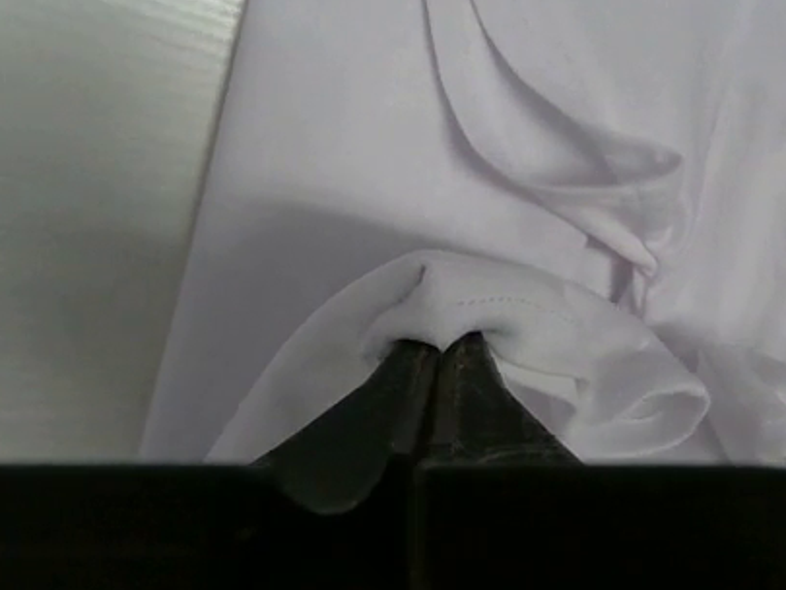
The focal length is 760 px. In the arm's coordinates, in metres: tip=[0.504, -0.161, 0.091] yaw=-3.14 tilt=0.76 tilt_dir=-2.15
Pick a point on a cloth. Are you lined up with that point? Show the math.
Cloth: pixel (571, 30)
Going straight down, the gripper lands at: (333, 252)
Offset right in the image ≈ 0.073 m
Offset up in the image ≈ 0.061 m
Image right, in the arm's axes = (cos(yaw), sin(yaw)) = (cos(-3.14), sin(-3.14)) = (-1.000, -0.002)
Image up, in the arm's axes = (-sin(yaw), cos(yaw)) = (0.002, -1.000)
Move = offset right × image right + offset up × image up = 0.073 × (-1.000, -0.002) + 0.061 × (0.002, -1.000) = (-0.073, -0.061) m
New position = tip + move = (0.504, -0.161) + (-0.073, -0.061) = (0.431, -0.222) m
Length of the move = √((-0.073)² + (-0.061)²) = 0.095 m
Lined up (within 0.02 m)? 0.095 ≥ 0.02, so no
